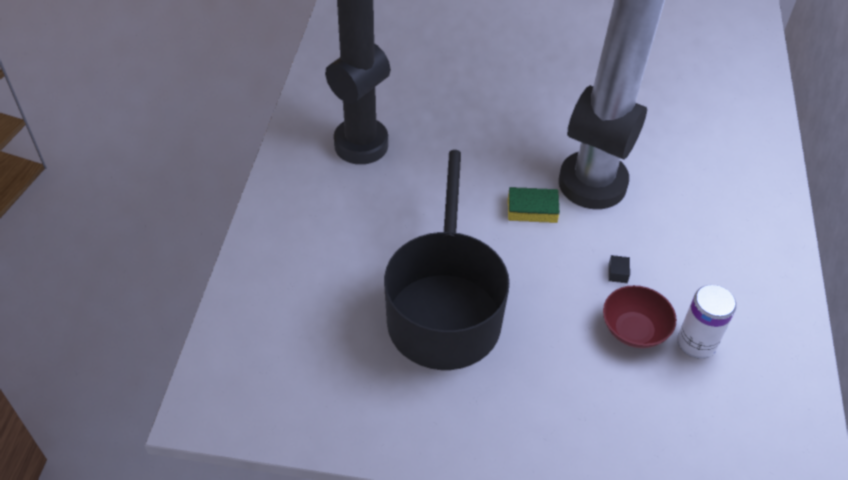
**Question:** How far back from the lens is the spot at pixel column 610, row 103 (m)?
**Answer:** 1.55m

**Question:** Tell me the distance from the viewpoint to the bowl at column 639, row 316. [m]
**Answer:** 1.55m

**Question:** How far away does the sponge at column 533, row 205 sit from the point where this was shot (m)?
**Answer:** 1.67m

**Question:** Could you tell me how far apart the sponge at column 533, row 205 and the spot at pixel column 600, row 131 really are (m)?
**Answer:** 0.19m

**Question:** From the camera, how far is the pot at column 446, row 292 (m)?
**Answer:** 1.57m

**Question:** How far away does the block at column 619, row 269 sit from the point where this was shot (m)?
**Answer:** 1.59m

